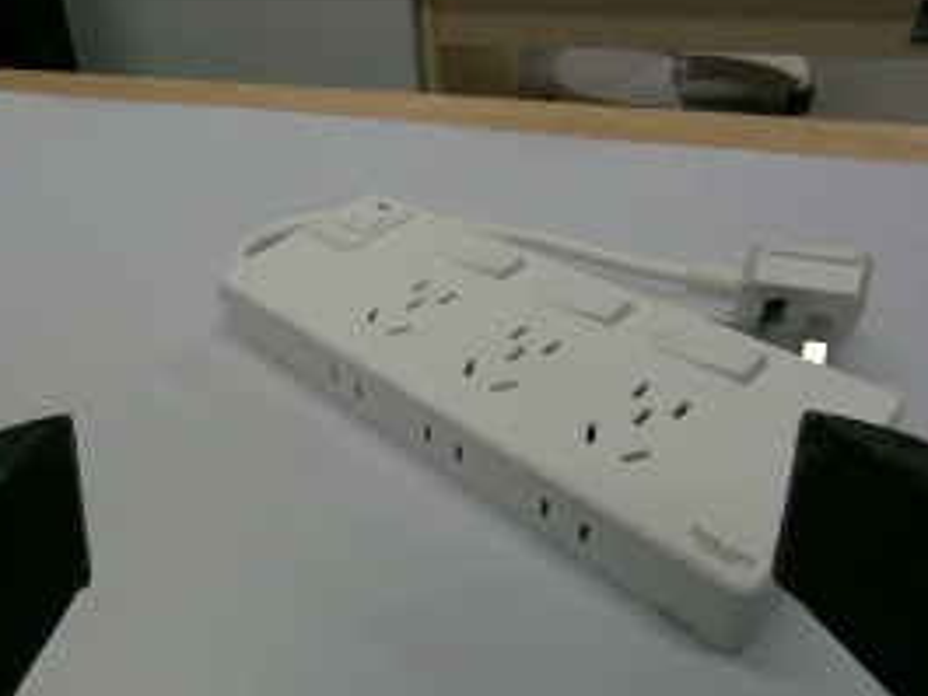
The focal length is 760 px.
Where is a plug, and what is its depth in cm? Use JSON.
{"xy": [803, 281], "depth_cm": 24.1}
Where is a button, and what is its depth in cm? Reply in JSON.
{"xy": [716, 348], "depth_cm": 22.8}
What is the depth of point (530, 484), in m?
0.21
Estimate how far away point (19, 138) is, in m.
0.51
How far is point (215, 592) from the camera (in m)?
0.21
